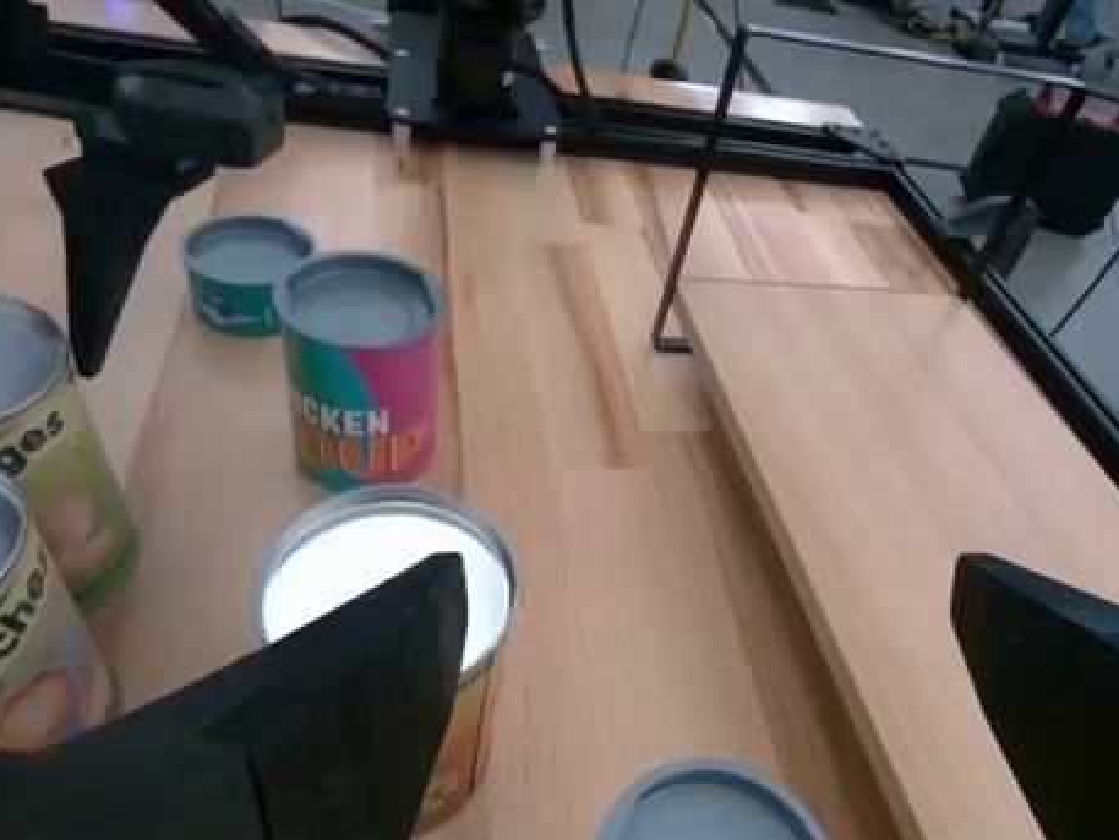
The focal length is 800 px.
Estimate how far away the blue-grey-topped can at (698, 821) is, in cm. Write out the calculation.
Physical span ≈ 5.5 cm
Edges: (603, 821), (814, 821)
Span in pixels = 814 - 603 = 211 px
Distance = focal length · physical span / span in pixels = 800 · 5.5 / 211 = 20.9 cm
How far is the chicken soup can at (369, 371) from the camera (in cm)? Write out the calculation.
Physical span ≈ 5.8 cm
Edges: (287, 371), (439, 371)
Span in pixels = 439 - 287 = 152 px
Distance = focal length · physical span / span in pixels = 800 · 5.8 / 152 = 30.5 cm
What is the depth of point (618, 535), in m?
0.366
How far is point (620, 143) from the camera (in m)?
0.630
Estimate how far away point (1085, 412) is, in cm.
49.8
